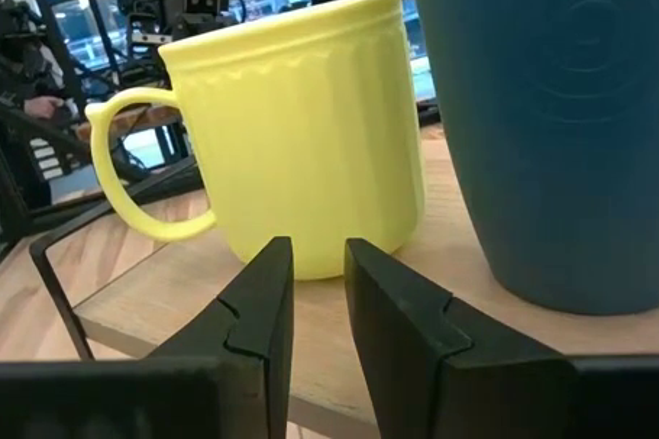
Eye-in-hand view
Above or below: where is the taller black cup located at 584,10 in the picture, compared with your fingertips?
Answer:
above
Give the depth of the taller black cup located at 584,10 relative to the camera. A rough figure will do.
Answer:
89 mm
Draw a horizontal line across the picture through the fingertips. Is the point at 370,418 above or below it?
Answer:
below
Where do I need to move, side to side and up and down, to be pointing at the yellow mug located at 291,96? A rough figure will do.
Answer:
left: 9 mm / up: 30 mm
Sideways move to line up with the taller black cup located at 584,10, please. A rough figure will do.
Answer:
right: 46 mm
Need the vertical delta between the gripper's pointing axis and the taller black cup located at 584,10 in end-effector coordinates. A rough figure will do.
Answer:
up: 54 mm
